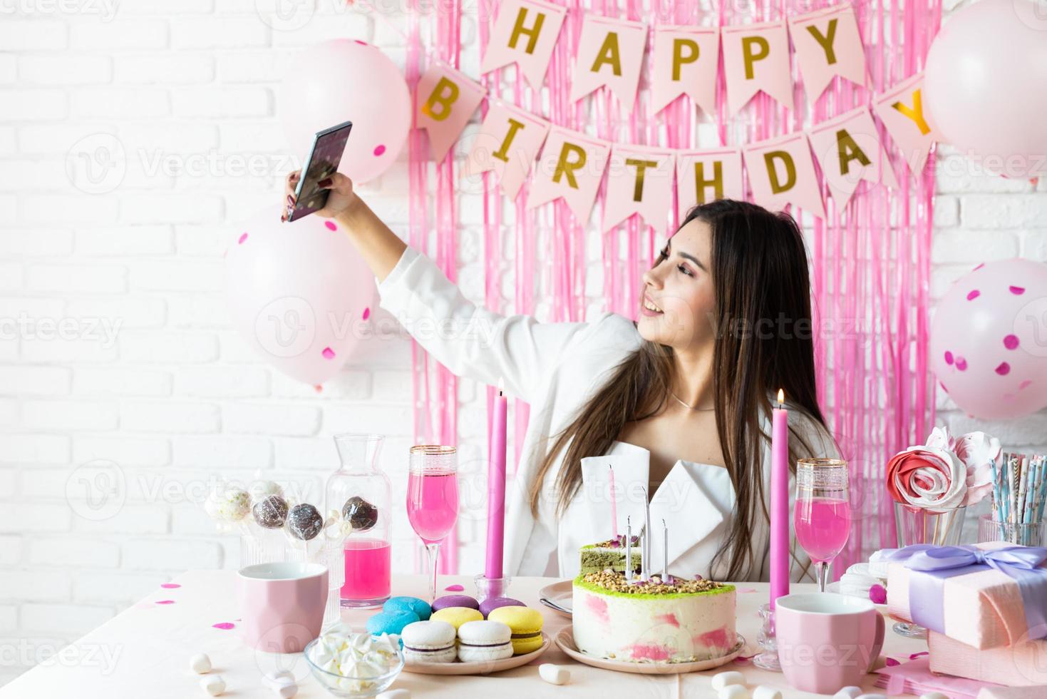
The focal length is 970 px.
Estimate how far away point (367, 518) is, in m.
1.20
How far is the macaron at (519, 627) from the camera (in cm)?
103.9
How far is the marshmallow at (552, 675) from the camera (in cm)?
97.1
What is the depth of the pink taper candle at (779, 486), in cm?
105.2
